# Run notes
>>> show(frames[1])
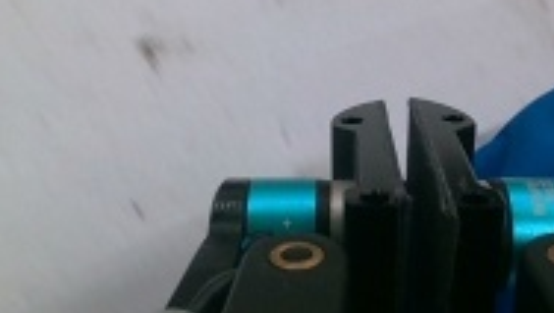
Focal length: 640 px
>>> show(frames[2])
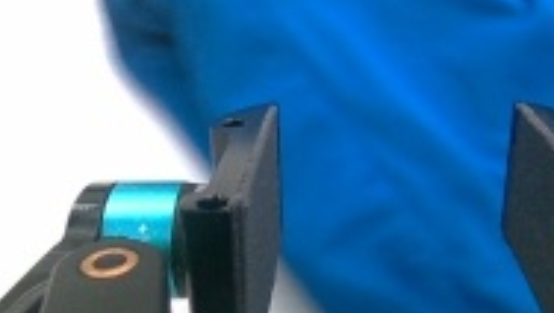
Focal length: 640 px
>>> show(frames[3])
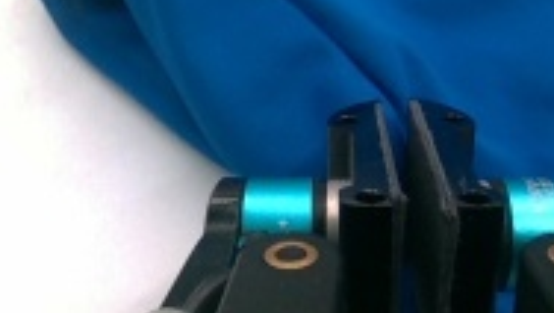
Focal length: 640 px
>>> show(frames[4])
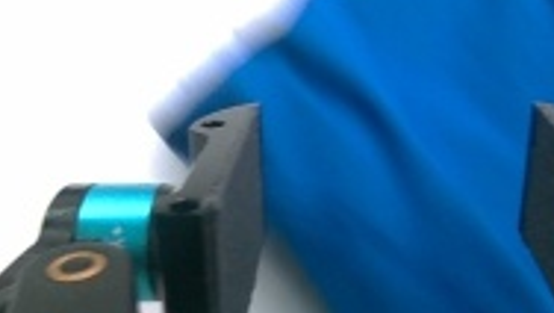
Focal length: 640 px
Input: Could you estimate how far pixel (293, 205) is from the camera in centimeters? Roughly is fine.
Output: 16
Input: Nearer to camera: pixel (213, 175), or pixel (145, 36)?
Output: pixel (213, 175)
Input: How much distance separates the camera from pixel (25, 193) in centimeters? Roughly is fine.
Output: 17
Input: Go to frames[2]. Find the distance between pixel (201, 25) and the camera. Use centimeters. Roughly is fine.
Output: 18
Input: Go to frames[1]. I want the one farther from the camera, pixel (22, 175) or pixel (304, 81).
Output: pixel (304, 81)
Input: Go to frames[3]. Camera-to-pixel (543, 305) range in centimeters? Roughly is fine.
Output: 7
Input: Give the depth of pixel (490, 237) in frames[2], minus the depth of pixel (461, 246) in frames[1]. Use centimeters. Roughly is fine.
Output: 8
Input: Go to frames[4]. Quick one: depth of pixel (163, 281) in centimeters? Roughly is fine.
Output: 8
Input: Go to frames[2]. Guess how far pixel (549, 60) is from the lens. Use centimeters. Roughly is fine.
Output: 19
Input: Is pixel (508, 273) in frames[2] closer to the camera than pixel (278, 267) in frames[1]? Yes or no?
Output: no
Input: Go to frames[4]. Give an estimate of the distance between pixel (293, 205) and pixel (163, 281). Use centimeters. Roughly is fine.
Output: 8
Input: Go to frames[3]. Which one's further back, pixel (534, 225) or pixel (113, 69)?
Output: pixel (113, 69)
